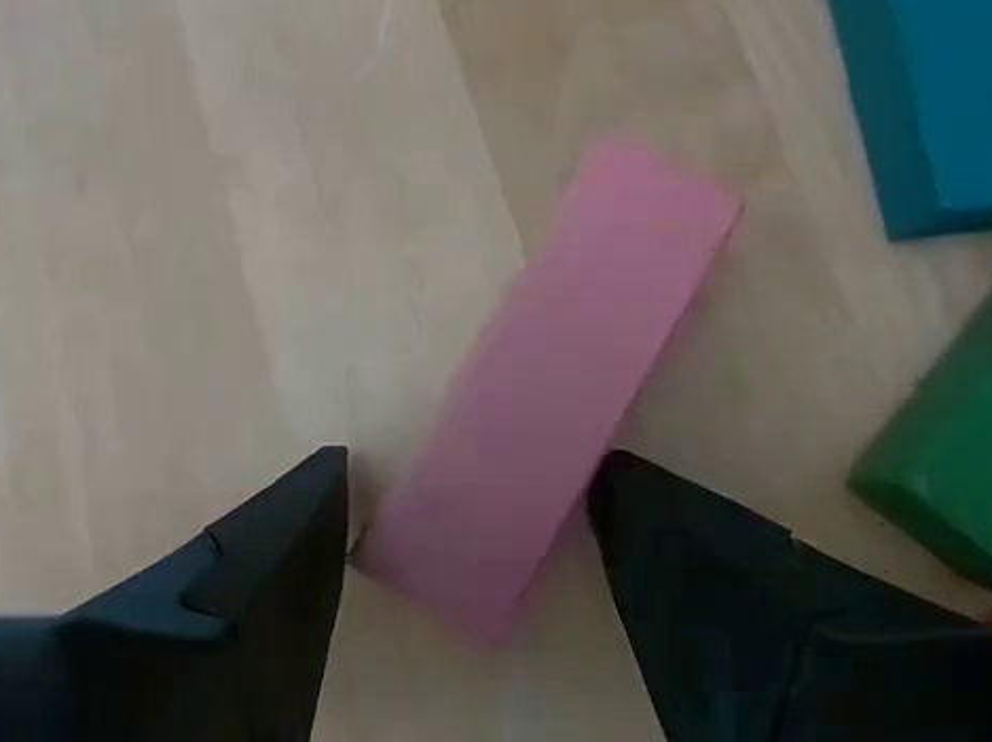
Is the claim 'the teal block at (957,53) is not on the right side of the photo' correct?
No

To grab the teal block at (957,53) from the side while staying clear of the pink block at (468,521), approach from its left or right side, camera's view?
Right

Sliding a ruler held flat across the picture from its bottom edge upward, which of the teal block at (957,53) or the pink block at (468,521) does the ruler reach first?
The pink block

